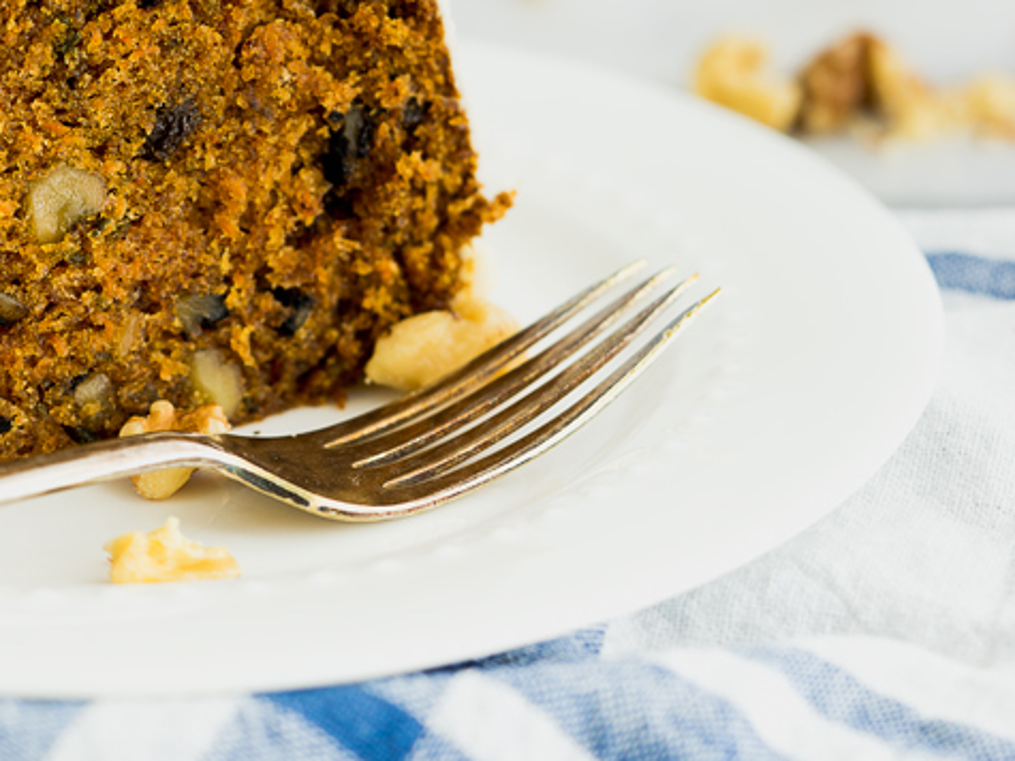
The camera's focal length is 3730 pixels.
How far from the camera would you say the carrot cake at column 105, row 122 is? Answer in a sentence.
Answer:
The carrot cake at column 105, row 122 is at a depth of 48.2 centimeters.
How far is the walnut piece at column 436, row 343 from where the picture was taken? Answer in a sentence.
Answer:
The range from the camera to the walnut piece at column 436, row 343 is 49.7 centimeters.
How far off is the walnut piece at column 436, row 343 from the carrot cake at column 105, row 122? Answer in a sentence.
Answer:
Between the carrot cake at column 105, row 122 and the walnut piece at column 436, row 343, the distance is 5.5 centimeters.
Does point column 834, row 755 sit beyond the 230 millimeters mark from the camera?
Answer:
Yes
